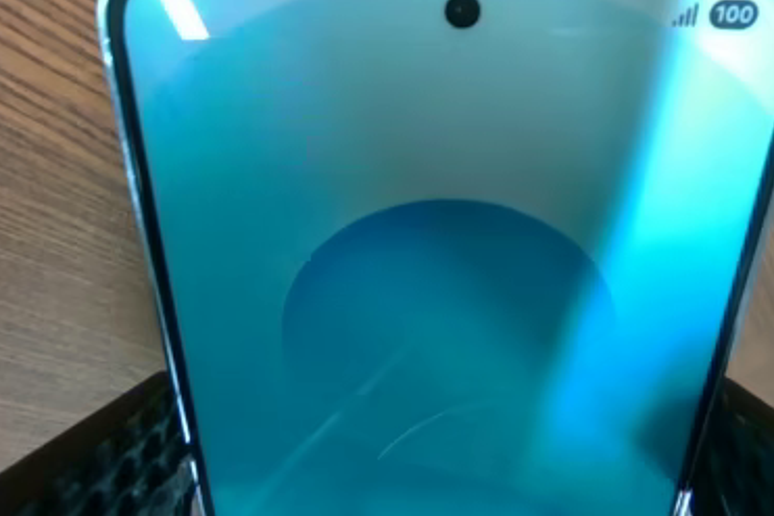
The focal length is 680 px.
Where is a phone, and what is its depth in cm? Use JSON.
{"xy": [455, 136], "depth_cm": 6.9}
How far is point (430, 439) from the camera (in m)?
0.09
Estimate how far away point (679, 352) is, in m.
0.08
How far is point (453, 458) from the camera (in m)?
0.09
